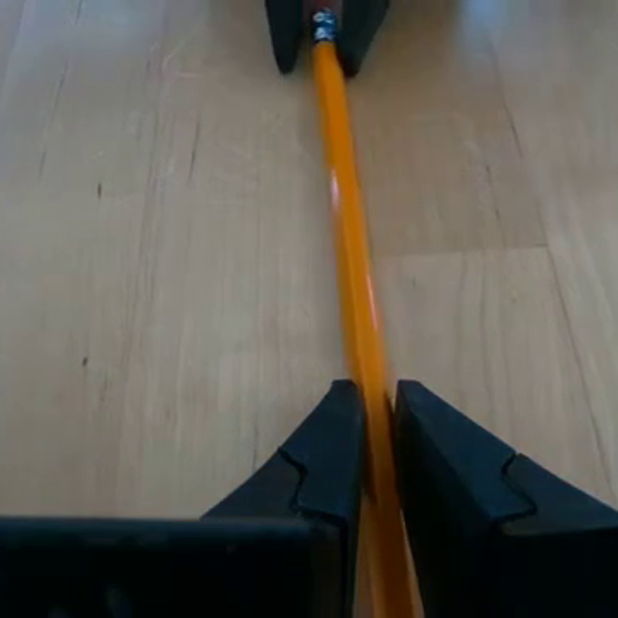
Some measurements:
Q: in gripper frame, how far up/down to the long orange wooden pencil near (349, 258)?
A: 2.8 cm up.
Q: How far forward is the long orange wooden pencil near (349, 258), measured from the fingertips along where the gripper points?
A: ~1.0 cm.
